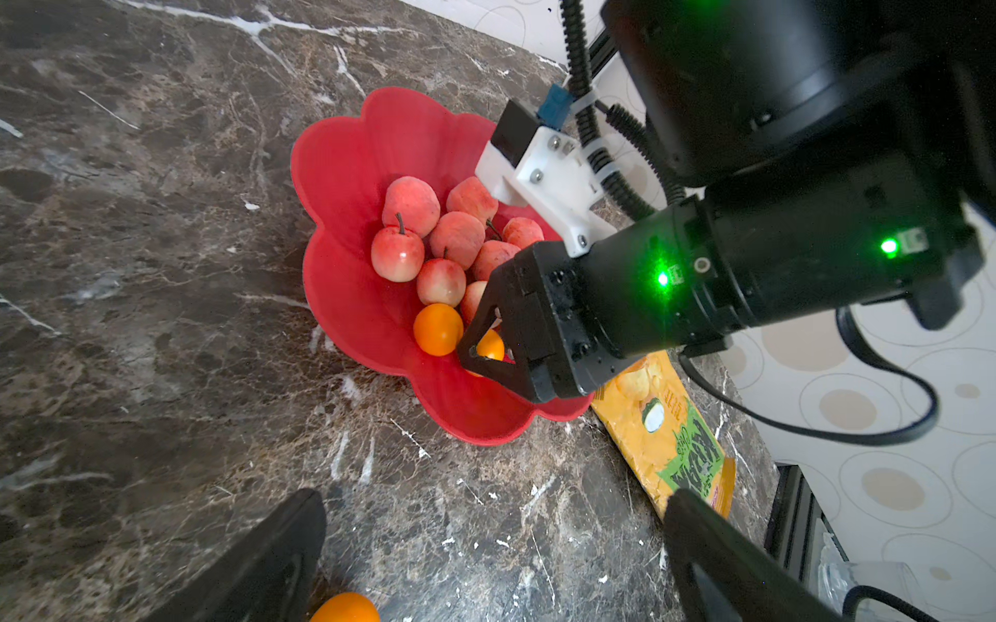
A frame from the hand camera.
Prompt: Would the yellow snack bag at x=668, y=436 get closer to the centre if the camera's view shifted left?
[A] no
[B] yes
Response: A

Prompt: The yellow snack bag at x=668, y=436 sits toward which compass direction, east or west, if this photo was taken with the camera level and looking south?
[A] west
[B] east
Response: A

Prompt: With sorted(objs, key=lambda o: o.x), would the fruit bowl at x=345, y=161 appear before or after a detection at the image's centre column?
[A] before
[B] after
Response: A

Prompt: Was the camera aimed too far left to have the fruit bowl at x=345, y=161 centred?
[A] no
[B] yes
Response: A

